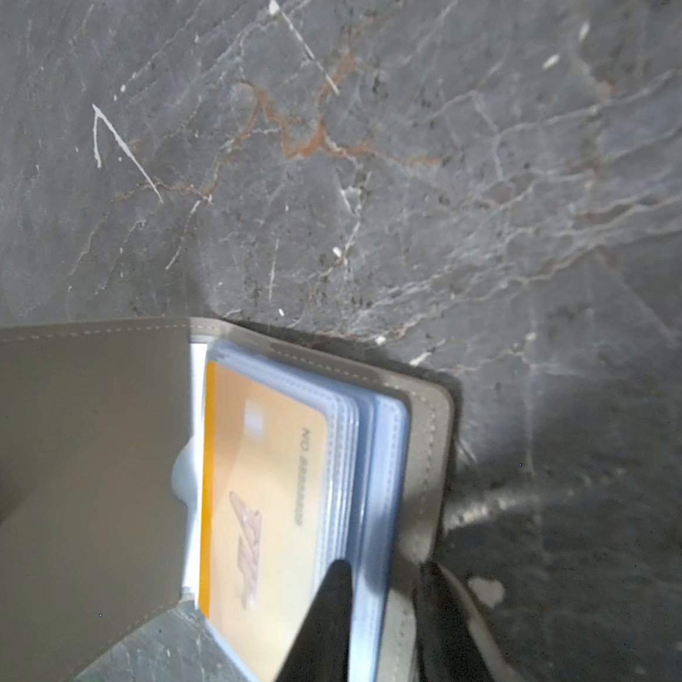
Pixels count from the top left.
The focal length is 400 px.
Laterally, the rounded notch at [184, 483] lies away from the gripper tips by 7 cm left.
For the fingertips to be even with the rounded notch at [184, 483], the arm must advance 4 cm.
